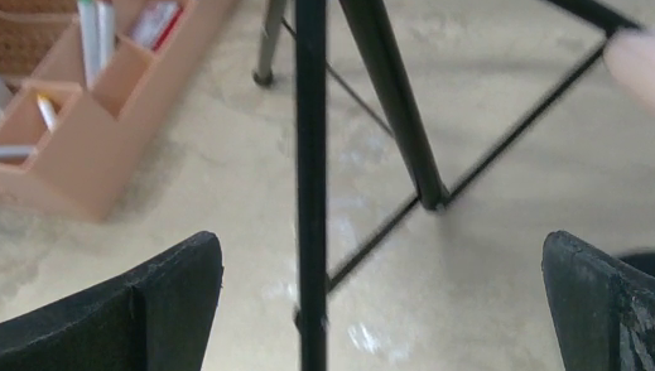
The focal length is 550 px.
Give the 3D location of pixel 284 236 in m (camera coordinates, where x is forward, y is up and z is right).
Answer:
(0.428, -0.039, -0.032)

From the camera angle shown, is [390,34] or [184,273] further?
[390,34]

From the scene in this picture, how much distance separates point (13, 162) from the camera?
46.9 cm

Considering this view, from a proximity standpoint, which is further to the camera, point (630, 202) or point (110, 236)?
point (110, 236)

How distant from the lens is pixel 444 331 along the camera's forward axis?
34.5 cm

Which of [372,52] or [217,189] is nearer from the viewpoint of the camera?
[372,52]

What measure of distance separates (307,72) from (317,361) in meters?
0.129

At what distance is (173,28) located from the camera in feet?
1.857

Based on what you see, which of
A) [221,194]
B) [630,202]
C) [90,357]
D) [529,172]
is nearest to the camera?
[90,357]

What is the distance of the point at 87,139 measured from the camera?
1.564 ft

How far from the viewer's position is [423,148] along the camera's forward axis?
320 mm

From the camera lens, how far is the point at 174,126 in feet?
1.773

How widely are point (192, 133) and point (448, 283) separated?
0.945ft

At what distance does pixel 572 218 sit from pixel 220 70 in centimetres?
37.0

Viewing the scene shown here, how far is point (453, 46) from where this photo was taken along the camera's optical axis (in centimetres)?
47.5

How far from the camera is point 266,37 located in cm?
38.4

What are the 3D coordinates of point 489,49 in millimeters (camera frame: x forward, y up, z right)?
(458, 116, 139)

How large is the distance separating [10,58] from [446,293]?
1.722 ft

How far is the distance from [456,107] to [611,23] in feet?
0.595

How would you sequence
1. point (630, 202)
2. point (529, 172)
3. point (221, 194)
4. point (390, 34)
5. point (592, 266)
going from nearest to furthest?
point (592, 266), point (390, 34), point (630, 202), point (529, 172), point (221, 194)

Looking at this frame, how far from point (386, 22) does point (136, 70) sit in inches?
14.08

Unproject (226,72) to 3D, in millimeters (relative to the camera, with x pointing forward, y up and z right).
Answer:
(560, 112, -99)

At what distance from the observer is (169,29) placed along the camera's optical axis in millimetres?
566
